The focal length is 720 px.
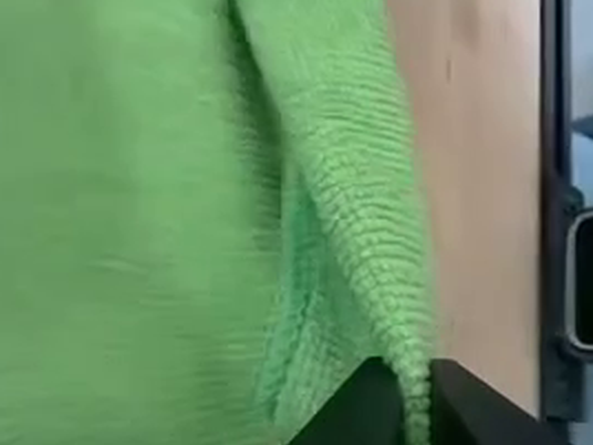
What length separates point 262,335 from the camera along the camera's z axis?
0.468ft

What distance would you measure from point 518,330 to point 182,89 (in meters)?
0.142

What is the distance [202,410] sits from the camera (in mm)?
134

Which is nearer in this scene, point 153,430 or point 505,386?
point 153,430

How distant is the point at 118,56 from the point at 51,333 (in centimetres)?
5.3

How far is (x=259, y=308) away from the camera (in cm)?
14.4

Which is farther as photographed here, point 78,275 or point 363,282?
point 78,275

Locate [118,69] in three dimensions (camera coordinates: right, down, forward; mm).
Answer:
(-33, -28, 138)

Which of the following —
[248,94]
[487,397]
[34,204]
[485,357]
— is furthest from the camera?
[485,357]

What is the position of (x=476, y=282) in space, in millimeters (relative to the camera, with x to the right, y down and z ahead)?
(56, 19, 217)

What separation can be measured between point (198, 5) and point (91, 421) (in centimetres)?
8.3

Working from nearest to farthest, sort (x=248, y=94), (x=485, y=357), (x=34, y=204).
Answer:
(x=34, y=204), (x=248, y=94), (x=485, y=357)

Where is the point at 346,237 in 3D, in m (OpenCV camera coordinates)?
(0.008, 0.002, 0.107)

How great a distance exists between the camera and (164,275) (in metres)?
0.135

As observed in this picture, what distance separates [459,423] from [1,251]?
7.9cm

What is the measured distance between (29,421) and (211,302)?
0.039 metres

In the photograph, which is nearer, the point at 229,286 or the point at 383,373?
the point at 383,373

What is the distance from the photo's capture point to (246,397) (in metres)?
0.139

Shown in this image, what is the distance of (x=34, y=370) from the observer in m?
0.118

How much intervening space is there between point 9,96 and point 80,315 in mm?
39

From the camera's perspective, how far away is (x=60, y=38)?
13.3 centimetres

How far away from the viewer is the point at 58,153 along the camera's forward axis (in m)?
0.129

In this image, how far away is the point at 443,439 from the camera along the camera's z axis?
0.087 m
